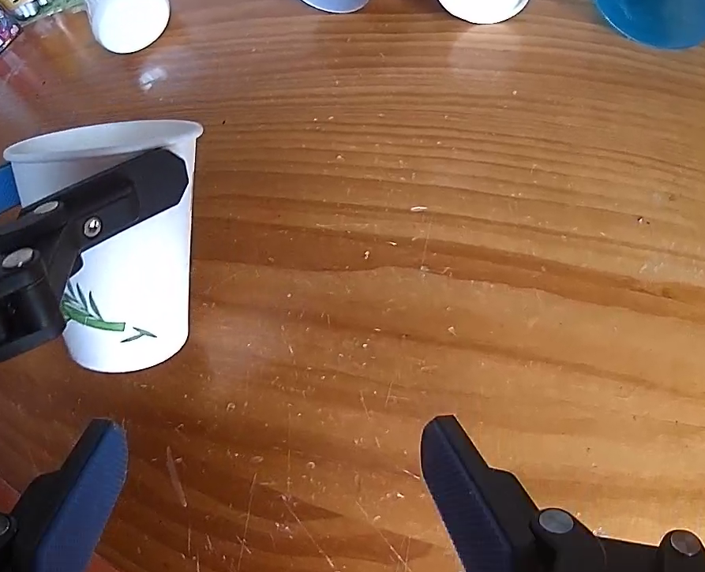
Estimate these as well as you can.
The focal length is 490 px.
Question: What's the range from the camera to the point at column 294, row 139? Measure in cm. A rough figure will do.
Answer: Close to 23 centimeters.

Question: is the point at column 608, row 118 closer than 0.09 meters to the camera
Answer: No.

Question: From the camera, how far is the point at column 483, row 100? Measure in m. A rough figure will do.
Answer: 0.21 meters from the camera.

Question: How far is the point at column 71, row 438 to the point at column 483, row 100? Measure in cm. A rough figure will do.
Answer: Close to 25 centimeters.

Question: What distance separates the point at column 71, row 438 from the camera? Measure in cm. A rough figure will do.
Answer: 19 centimeters, roughly.

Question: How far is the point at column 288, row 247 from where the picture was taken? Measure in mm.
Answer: 204 millimeters.

